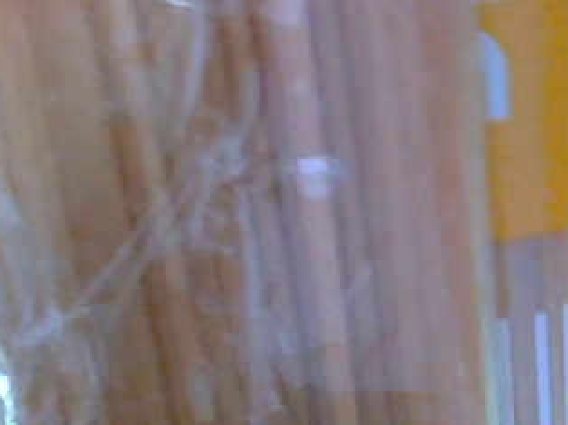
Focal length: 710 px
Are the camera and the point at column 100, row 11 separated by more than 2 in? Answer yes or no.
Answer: yes
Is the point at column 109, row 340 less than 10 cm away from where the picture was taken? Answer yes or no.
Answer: yes
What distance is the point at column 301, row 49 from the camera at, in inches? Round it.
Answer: about 3 in
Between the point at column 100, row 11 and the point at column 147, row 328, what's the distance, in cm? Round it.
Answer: about 3 cm
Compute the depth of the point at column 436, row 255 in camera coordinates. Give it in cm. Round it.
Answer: about 8 cm
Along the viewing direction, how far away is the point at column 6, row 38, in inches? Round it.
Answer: about 3 in
